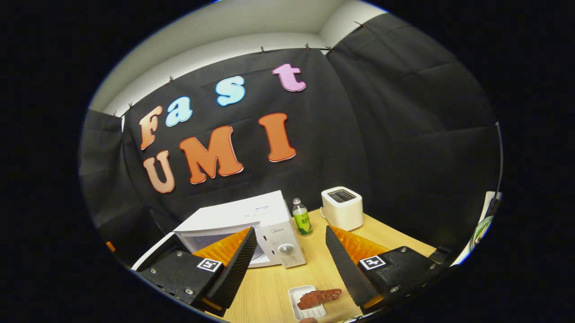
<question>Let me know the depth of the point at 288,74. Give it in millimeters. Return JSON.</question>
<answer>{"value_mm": 776}</answer>
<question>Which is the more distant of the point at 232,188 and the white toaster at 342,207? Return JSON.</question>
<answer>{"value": "point at 232,188"}</answer>
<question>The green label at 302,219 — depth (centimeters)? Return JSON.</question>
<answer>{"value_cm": 52.9}</answer>
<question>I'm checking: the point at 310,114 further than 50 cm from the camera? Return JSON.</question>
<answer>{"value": true}</answer>
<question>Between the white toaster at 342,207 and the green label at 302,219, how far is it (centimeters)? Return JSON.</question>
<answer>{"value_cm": 16.3}</answer>
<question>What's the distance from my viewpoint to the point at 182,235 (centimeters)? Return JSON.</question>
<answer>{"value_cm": 33.3}</answer>
